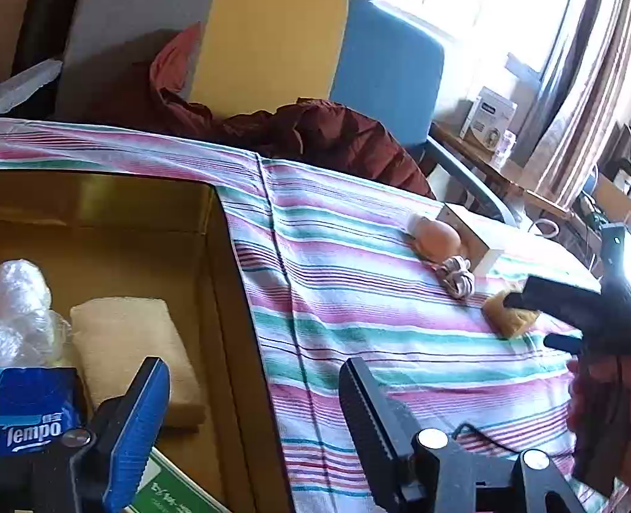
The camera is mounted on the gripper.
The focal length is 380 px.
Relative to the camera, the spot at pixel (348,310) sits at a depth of 313 mm.
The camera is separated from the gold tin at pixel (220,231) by 262 mm.
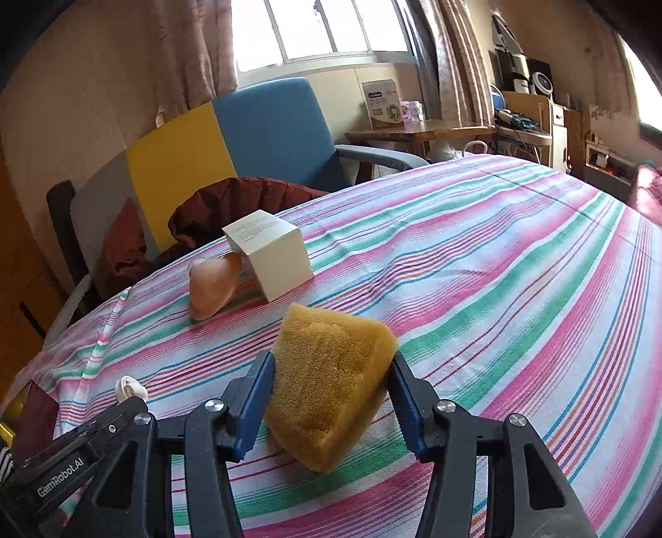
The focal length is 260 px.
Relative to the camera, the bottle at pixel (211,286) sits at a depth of 205 mm.
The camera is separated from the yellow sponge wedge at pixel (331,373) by 102 mm.
